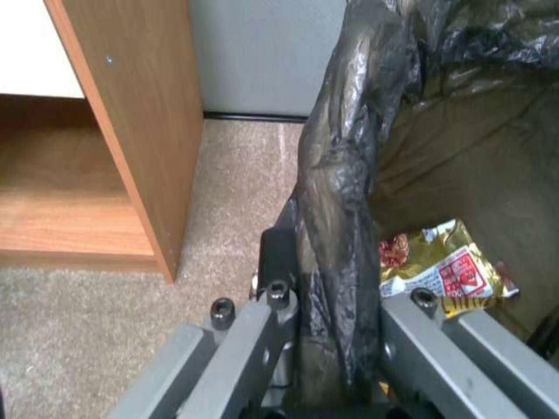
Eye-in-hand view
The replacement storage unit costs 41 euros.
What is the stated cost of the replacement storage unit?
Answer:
The replacement storage unit costs 41 euros.
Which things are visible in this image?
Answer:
Visible are a gripper, a dark plastic bag, a shiny wrapper, a wooden furniture unit, a carpet and a grey panel.
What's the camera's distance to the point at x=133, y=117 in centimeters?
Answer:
34.8
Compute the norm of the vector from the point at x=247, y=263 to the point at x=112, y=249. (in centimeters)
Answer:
22.5
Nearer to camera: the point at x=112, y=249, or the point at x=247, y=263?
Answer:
point at x=112, y=249
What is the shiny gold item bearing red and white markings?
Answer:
A crumpled wrapper
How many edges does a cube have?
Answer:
Twelve edges
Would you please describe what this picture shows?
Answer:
A metallic gripper is positioned at the edge of a bin lined with a dark plastic bag, which holds a crumpled gold wrapper, beside a wooden furniture unit on a speckled carpet.
